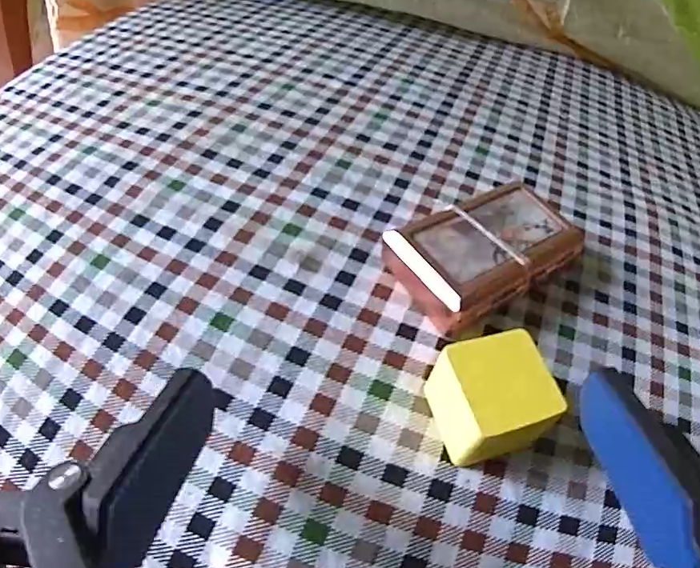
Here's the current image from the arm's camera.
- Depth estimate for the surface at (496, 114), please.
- About 264 mm.
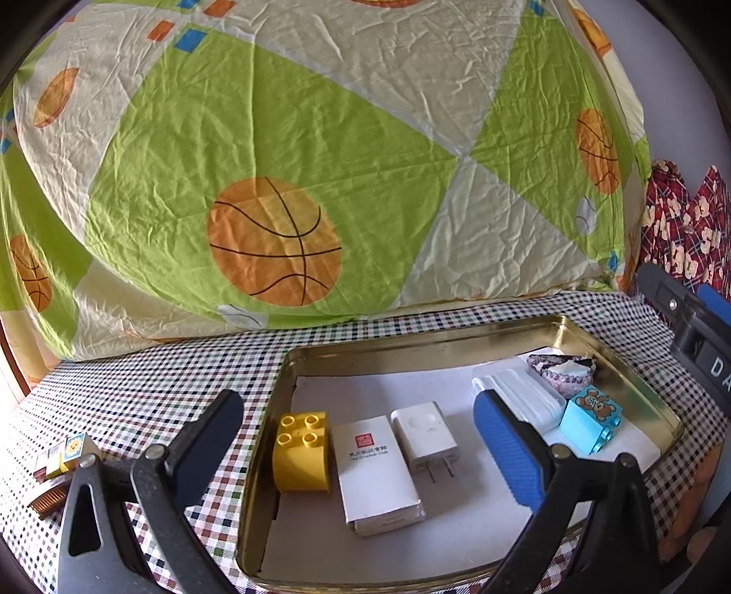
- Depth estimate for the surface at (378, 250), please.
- About 321 mm.
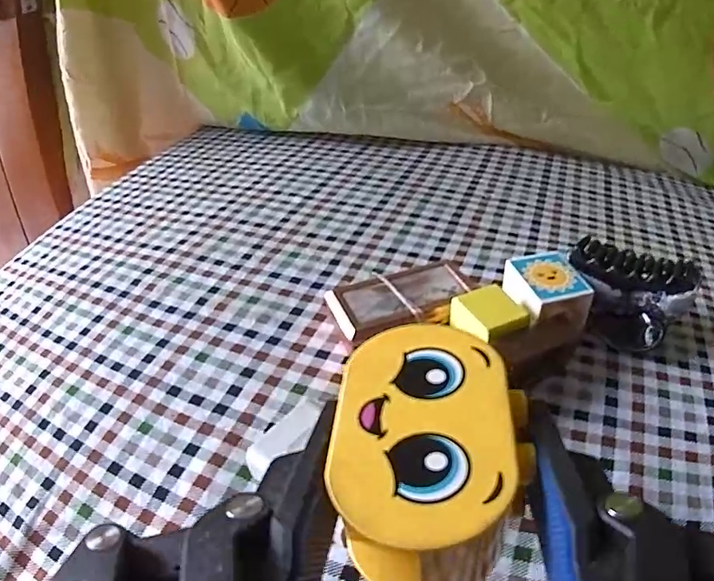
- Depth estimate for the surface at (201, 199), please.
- About 373 mm.
